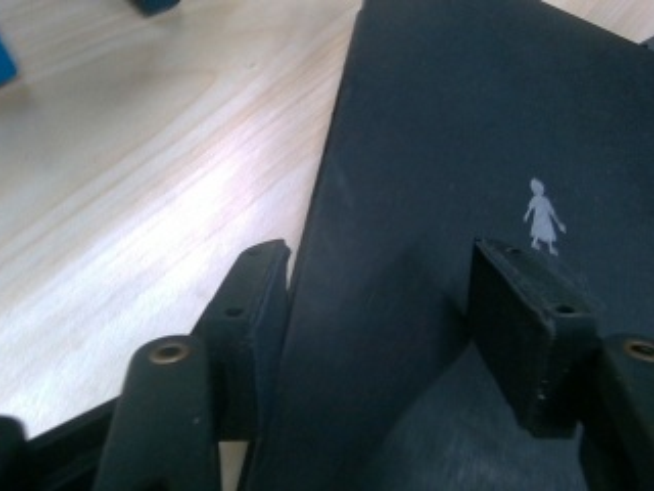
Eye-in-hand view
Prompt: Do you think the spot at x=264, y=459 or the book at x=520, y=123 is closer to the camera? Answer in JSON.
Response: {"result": "spot at x=264, y=459"}

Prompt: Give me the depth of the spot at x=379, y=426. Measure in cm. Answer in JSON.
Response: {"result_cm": 9.5}

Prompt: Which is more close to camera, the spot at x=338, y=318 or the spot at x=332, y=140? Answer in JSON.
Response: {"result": "spot at x=338, y=318"}

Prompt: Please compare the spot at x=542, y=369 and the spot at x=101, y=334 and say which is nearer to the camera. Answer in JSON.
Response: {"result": "spot at x=542, y=369"}

